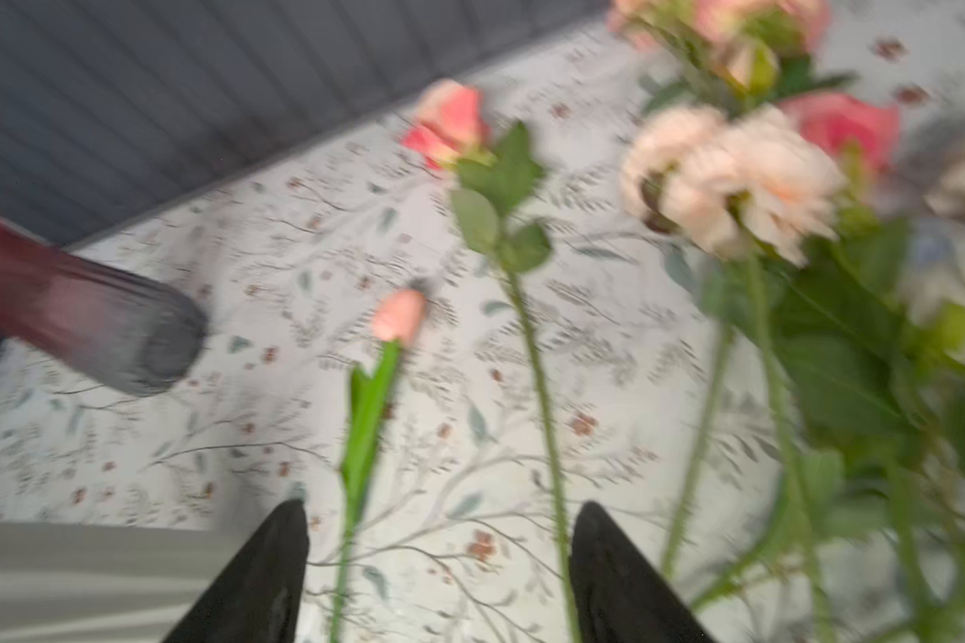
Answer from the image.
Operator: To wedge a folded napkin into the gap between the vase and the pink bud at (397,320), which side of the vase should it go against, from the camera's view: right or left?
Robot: right
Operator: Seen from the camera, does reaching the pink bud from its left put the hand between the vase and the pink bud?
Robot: yes
